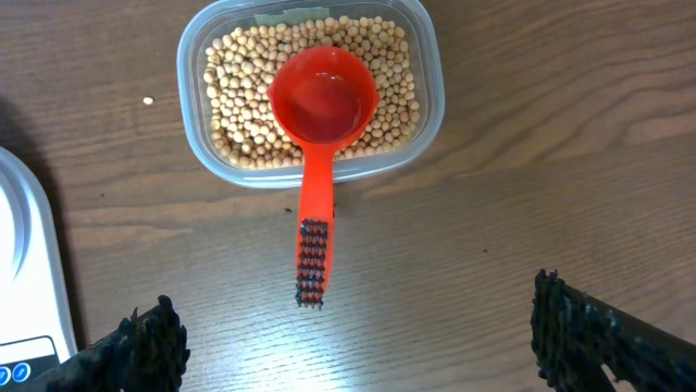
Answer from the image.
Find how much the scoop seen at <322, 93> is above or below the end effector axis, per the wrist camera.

up: 3.6 cm

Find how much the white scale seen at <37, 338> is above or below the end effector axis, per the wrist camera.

down: 13.2 cm

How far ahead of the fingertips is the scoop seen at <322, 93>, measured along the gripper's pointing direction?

15.9 cm

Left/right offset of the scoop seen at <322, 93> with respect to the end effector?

left: 1.5 cm

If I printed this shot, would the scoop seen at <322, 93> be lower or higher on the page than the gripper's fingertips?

higher

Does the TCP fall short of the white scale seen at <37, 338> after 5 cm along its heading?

yes

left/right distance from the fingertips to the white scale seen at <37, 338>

left: 22.6 cm

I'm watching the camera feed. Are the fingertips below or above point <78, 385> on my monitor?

above

